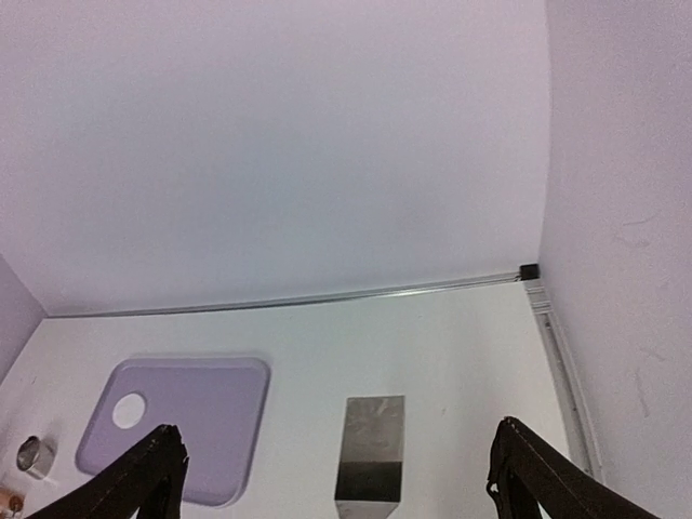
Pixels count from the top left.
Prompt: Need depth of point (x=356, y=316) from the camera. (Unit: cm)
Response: Around 54.6 cm

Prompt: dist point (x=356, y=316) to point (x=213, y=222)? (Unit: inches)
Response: Around 10.1 in

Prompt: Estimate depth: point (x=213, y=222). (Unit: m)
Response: Around 0.538 m

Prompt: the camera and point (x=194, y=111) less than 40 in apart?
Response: Yes

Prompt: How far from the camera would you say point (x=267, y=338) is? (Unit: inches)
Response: Around 21.7 in

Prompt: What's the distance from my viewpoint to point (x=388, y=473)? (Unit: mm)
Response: Around 352 mm

